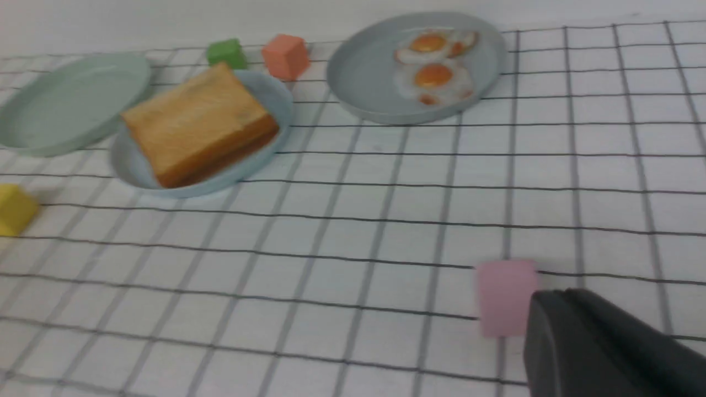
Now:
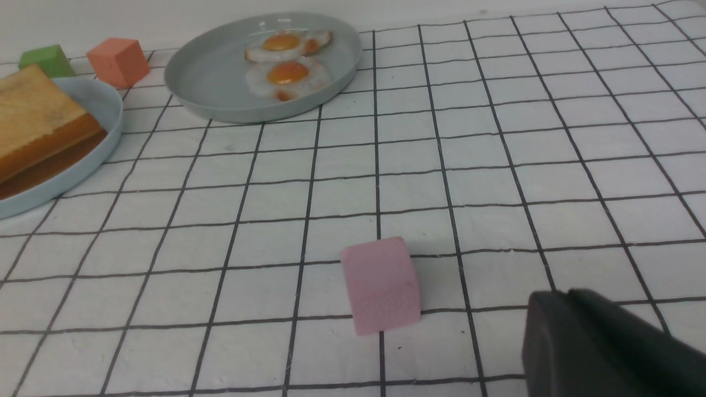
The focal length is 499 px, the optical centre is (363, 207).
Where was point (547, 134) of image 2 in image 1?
[686, 161]
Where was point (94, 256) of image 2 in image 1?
[270, 236]
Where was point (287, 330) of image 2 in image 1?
[421, 322]
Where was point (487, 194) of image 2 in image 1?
[616, 220]
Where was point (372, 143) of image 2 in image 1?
[508, 154]
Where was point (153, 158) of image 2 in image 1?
[315, 152]
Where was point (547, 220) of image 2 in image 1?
[672, 252]
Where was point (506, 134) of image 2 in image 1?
[643, 157]
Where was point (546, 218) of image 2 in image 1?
[670, 250]
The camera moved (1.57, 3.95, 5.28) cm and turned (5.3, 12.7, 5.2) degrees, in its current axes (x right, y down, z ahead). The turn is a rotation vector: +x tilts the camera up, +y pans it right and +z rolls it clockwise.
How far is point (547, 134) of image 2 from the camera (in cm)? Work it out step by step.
Same point in image 1: (686, 161)
Lens distortion: small
Without the rotation = (686, 161) rotated by (-5.3, -12.7, -5.2) degrees = (543, 189)
Shift in y = 189 − 134 = 55 px
Pixels from centre = 189 − 207 = -18 px
Depth = (focal length × move down − pixels from centre × move ahead) / shift = (499 × 3.95 − (-18) × 5.28) / 55 = (1971.05 − (-95.04)) / 55 = 2066.09 / 55 = 37.6 cm
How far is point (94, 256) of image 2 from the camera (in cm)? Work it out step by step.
Same point in image 1: (270, 236)
Lens distortion: small
Without the rotation = (270, 236) rotated by (-5.3, -12.7, -5.2) degrees = (152, 301)
Shift in x = 152 − 94 = 58 px
Pixels from centre = 152 − 363 = -211 px
Depth = (focal length × move right − pixels from centre × move ahead) / shift = (499 × 1.57 − (-211) × 5.28) / 58 = (783.43 − (-1114.08)) / 58 = 1897.51 / 58 = 32.7 cm
